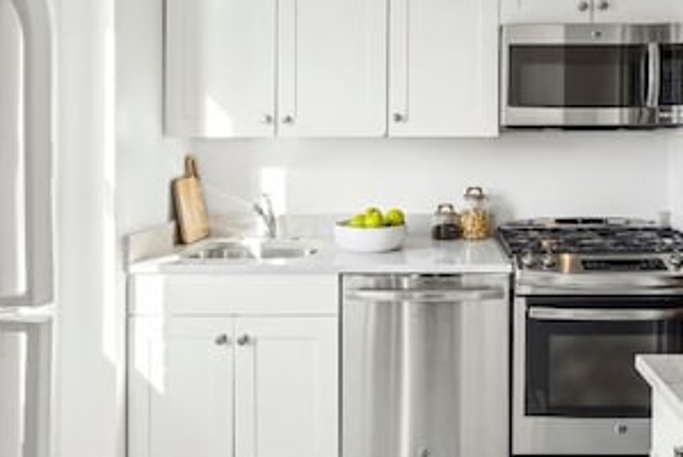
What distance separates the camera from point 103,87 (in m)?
2.51

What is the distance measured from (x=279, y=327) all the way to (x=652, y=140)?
180cm

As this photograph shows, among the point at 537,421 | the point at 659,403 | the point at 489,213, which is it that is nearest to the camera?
the point at 659,403

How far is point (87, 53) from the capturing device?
2493 millimetres

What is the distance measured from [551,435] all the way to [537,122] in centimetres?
116

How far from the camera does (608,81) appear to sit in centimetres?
266

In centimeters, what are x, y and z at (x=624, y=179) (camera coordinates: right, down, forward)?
(127, -22, 305)

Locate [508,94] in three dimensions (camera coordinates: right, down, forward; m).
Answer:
(0.66, -0.53, 2.73)

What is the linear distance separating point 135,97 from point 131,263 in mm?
603

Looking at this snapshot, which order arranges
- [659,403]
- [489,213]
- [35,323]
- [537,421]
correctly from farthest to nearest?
[489,213] → [537,421] → [659,403] → [35,323]

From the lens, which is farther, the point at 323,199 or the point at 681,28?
the point at 323,199

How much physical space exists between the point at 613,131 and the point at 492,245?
2.45ft

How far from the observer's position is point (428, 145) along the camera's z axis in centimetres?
313

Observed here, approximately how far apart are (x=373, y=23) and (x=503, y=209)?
3.29 ft

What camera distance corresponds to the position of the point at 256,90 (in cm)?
289

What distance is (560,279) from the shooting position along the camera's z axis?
2.45 m

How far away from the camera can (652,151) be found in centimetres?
303

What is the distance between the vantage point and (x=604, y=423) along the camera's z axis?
2493 mm

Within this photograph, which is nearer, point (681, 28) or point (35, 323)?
point (35, 323)

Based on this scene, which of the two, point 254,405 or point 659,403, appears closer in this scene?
point 659,403

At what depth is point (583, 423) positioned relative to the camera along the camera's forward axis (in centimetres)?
251

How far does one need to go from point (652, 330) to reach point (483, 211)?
91 centimetres

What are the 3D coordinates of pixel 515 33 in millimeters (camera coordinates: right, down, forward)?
(685, -768, 2683)
